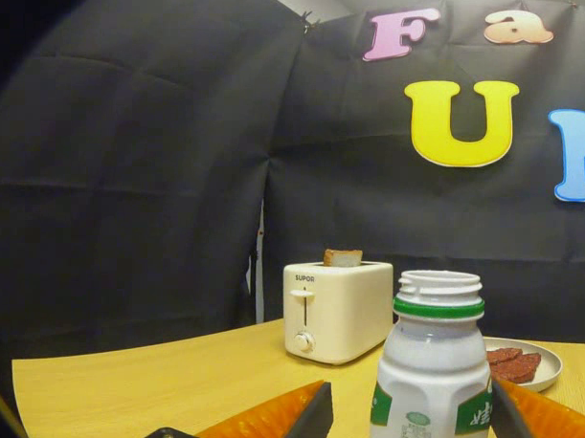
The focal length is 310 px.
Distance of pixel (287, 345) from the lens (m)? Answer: Maybe 0.419m.
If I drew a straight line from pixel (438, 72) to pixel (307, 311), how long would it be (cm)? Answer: That's roughly 87.1cm.
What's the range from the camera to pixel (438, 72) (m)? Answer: 0.801m from the camera.
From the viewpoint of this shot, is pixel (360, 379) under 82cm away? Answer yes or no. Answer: yes
